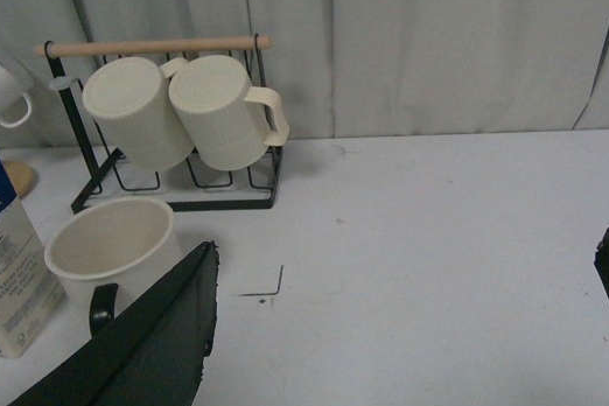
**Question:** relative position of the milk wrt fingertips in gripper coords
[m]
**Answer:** 0.271 m to the left / 0.187 m down / 0.180 m forward

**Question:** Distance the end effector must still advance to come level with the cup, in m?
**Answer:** 0.226 m

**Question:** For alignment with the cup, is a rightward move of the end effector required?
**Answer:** no

